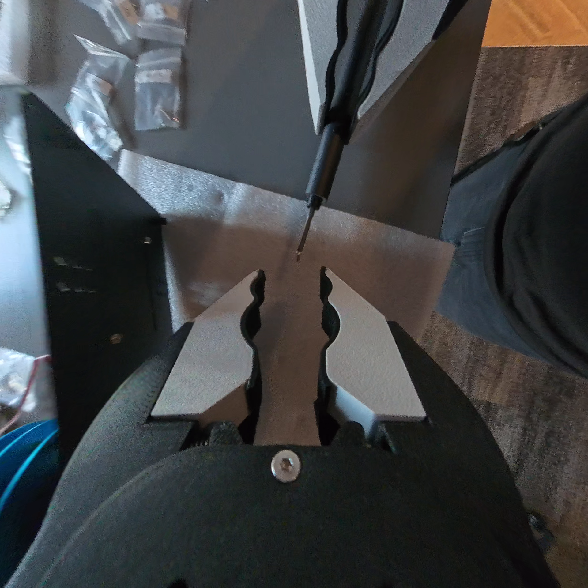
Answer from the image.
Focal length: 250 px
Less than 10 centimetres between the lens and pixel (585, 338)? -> No
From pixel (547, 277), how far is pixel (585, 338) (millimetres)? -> 62 millimetres
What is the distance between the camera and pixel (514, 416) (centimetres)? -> 110.4 centimetres
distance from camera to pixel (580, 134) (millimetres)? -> 233 millimetres
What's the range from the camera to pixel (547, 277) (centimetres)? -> 24.5 centimetres
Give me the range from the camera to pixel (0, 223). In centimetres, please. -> 25.4 centimetres
